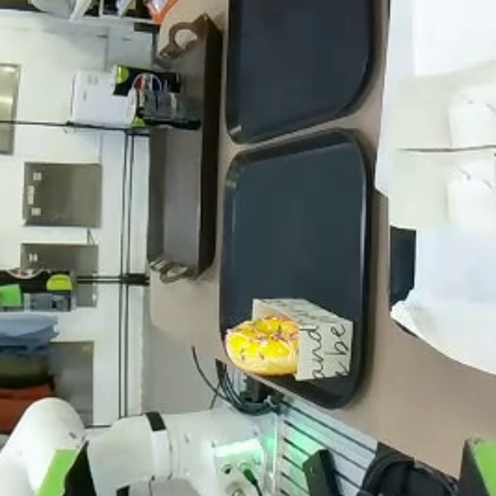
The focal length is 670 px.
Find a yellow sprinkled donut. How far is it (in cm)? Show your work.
Position in the image: (262, 346)
Edges: (261, 320), (261, 374)
Span in the image = 374 − 320 = 54 px
Actual span ≈ 5.3 cm
Depth = focal length × actual span / span in the image = 670 × 5.3 / 54 = 65.8 cm
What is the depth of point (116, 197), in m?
4.398
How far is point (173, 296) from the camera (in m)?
1.124
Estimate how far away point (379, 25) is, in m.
0.569
